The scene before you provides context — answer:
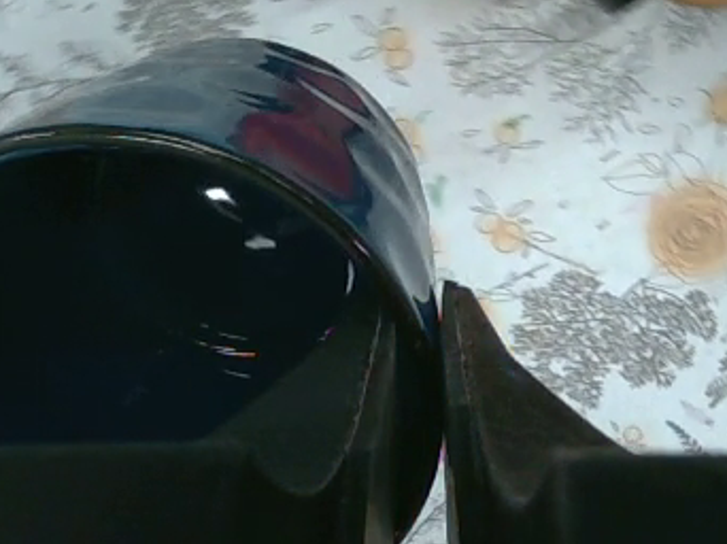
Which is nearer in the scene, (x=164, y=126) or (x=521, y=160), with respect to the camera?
(x=164, y=126)

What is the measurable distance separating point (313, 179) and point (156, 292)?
0.239 ft

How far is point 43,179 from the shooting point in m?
0.157

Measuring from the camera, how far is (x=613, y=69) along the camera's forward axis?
0.319 metres

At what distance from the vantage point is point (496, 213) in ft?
1.094

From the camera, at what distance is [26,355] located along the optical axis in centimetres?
16.0

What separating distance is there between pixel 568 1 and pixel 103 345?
22.7 cm

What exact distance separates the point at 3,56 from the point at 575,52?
0.728ft

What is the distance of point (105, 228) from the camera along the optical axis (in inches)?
6.90

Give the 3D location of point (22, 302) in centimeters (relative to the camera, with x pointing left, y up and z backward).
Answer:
(6.3, -0.5, -15.9)

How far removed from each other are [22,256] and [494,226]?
0.694 feet

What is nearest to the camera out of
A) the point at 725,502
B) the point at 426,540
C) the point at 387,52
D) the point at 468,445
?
the point at 725,502

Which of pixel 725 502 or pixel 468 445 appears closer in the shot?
pixel 725 502

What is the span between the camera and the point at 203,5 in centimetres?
31.8

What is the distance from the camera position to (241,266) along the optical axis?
0.608 ft

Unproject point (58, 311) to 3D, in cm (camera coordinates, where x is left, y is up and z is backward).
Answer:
(5.8, -0.7, -16.6)

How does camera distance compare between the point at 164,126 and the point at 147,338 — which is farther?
the point at 147,338

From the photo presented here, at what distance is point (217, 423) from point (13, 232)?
5.6 cm

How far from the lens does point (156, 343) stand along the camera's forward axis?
0.180m

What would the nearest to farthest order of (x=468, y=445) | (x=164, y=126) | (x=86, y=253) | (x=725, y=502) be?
1. (x=725, y=502)
2. (x=468, y=445)
3. (x=164, y=126)
4. (x=86, y=253)

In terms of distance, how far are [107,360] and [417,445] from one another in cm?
7.4

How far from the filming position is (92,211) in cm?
17.3

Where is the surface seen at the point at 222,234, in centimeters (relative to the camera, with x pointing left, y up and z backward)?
(3.0, 0.8, -18.5)
